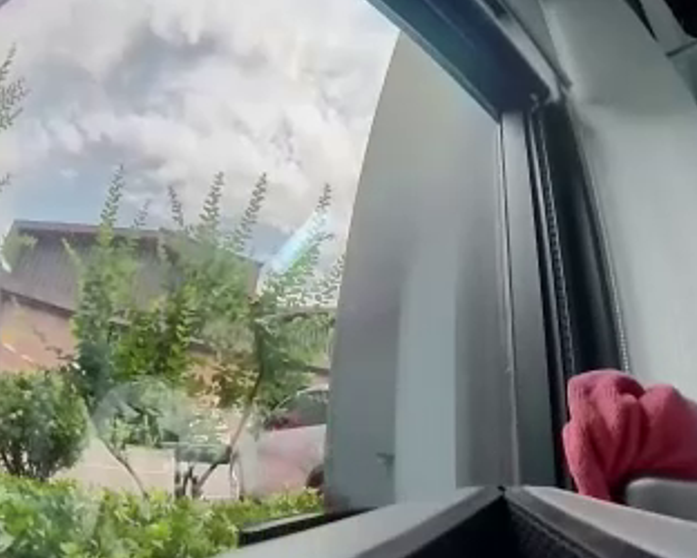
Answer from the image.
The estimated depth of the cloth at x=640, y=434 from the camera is 0.090 m.
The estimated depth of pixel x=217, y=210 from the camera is 2.412 m.
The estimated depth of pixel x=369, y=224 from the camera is 1.209 m.
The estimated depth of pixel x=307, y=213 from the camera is 2.631 m.
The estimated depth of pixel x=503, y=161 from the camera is 0.562 m.
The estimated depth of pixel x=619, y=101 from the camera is 0.457 m.
